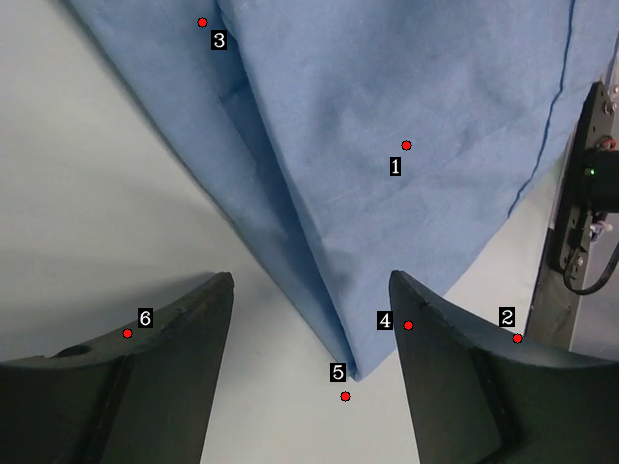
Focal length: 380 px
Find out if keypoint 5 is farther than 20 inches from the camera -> No.
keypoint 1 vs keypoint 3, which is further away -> keypoint 1
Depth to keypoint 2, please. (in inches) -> 3.1
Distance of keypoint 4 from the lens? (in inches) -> 4.6
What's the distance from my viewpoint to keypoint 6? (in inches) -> 3.4
